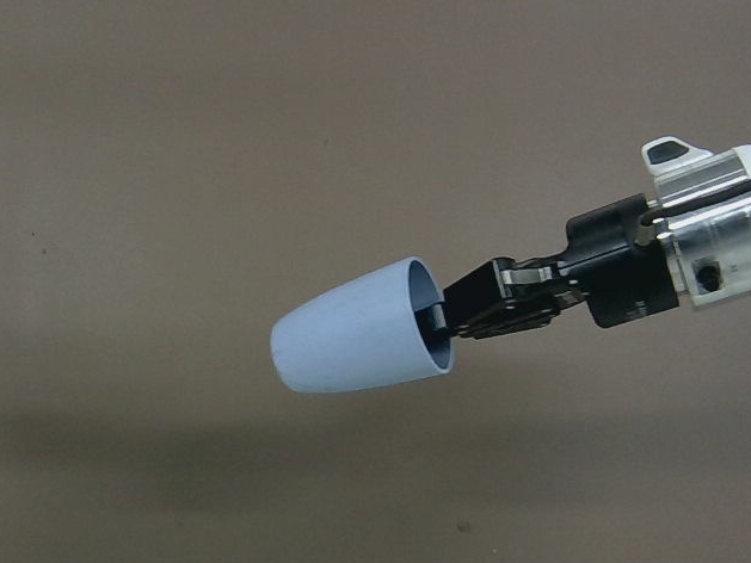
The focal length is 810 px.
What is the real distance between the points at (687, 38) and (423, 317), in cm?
56.0
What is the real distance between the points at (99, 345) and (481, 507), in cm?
43.2
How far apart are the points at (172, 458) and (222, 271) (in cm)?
20.2
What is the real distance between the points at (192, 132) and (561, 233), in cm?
41.0
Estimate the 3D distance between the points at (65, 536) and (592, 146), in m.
0.69
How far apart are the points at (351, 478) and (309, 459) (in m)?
0.05
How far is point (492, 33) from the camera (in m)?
0.88
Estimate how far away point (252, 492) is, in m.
0.84
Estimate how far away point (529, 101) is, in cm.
87.9
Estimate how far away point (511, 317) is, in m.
0.53
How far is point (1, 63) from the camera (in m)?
0.88
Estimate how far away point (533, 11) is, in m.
0.89
